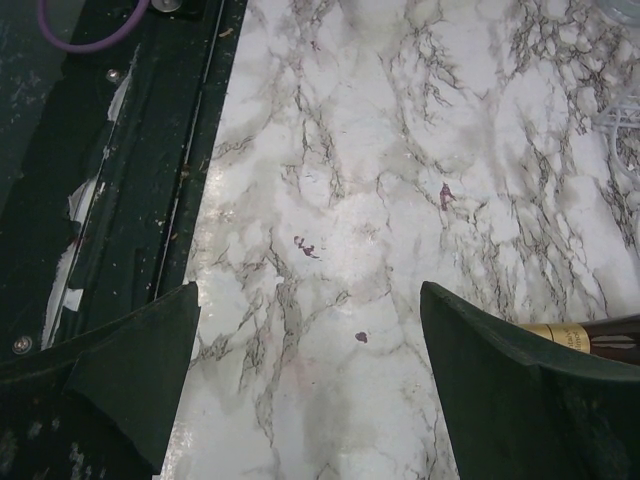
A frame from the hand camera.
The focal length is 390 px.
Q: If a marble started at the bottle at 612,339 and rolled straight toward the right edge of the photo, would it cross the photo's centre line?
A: No.
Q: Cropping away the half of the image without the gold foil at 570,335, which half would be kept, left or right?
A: Right.
